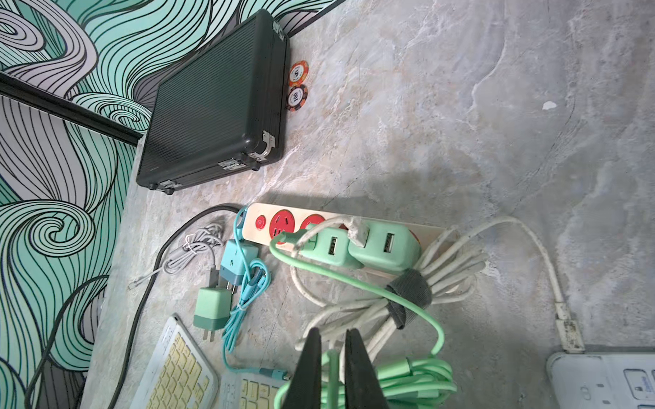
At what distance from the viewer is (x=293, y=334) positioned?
0.267 meters

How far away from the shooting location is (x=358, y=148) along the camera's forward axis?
0.939 ft

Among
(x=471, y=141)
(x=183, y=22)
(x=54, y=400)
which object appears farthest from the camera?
(x=54, y=400)

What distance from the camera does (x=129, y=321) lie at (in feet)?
1.462

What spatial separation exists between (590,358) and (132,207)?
750 millimetres

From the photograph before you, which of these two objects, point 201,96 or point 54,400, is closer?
point 201,96

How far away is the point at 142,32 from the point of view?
448 mm

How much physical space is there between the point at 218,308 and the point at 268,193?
15.3cm

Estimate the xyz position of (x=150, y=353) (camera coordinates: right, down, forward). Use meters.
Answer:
(-0.283, 0.222, 0.389)

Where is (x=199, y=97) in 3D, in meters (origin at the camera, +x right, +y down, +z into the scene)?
(-0.203, -0.158, 0.386)

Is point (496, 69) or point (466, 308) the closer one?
point (466, 308)

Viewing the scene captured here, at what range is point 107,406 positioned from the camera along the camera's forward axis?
0.417 metres

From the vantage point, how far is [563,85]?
199 millimetres

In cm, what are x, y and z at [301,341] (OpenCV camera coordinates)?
(-2.1, 10.4, 19.6)

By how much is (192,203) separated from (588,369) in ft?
1.661

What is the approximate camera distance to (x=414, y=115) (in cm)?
26.1

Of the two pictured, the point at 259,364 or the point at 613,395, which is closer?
the point at 613,395

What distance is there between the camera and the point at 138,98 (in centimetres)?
58.5

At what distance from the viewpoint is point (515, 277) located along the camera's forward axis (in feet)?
0.603

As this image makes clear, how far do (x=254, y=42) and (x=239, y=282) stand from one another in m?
0.304

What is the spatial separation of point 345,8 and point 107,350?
698mm

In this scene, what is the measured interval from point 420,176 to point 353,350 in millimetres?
196

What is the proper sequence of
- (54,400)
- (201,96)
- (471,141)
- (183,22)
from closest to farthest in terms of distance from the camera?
(471,141) → (201,96) → (183,22) → (54,400)
